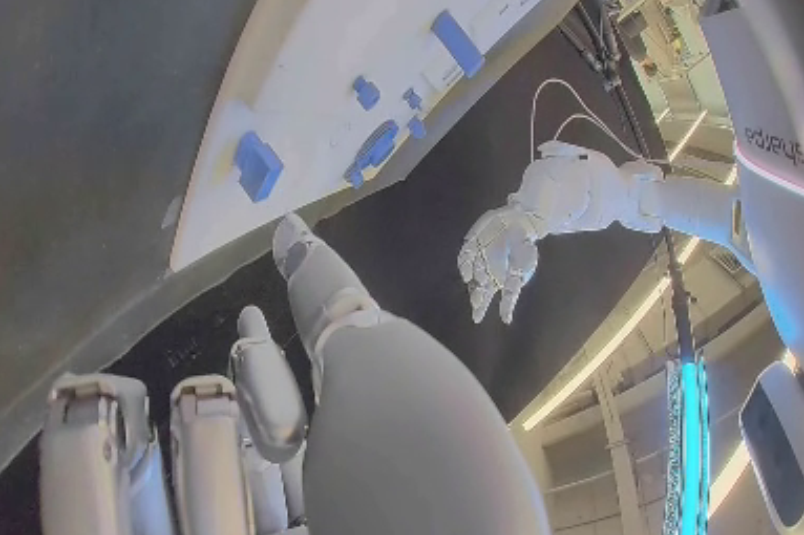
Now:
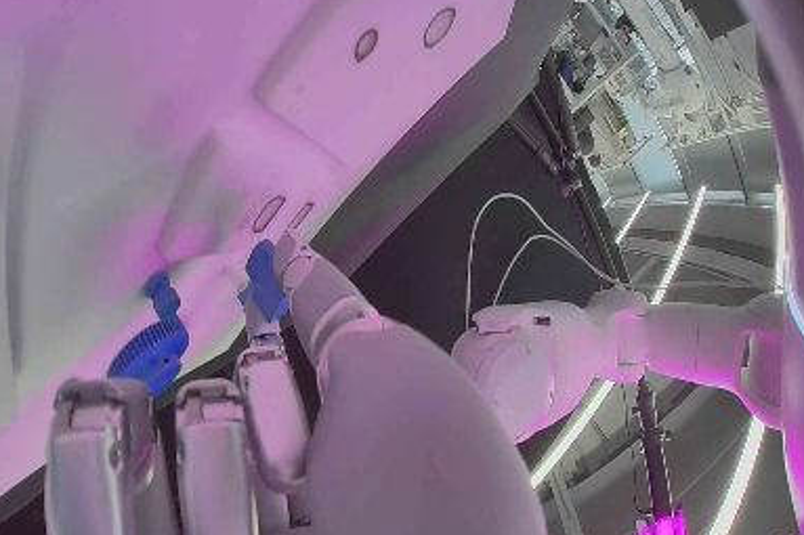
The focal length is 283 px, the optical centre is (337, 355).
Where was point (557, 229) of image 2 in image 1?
[596, 113]
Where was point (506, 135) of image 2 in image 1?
[558, 36]
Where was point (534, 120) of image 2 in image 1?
[580, 25]
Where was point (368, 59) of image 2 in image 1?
[500, 10]
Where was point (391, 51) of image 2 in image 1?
[507, 6]
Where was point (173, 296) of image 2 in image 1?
[415, 96]
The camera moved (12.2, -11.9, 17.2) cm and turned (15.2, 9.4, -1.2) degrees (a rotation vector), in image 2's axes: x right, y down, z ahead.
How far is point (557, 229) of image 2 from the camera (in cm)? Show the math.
Match in image 1: (596, 113)
Lens distortion: too large to triangulate
Estimated depth ≈ 54.5 cm
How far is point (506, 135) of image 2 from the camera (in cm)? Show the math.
Match in image 1: (558, 36)
Lens distortion: too large to triangulate
Estimated depth ≈ 51.2 cm
